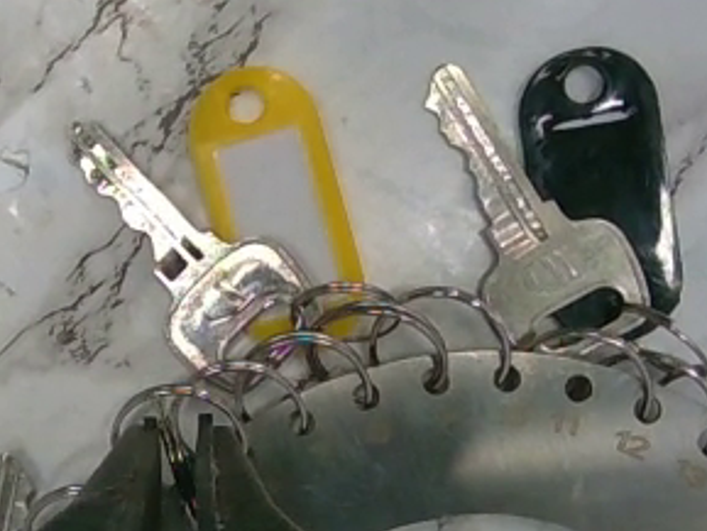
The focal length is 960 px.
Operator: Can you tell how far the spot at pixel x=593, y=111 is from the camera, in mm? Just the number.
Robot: 166
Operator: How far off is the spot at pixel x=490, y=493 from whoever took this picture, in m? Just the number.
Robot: 0.160
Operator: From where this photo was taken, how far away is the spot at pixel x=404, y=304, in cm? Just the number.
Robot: 16.3
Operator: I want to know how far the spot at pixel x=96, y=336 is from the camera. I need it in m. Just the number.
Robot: 0.160
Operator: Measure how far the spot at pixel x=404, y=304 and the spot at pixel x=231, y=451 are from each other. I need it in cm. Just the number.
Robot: 4.6
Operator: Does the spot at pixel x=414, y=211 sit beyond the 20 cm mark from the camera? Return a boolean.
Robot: False
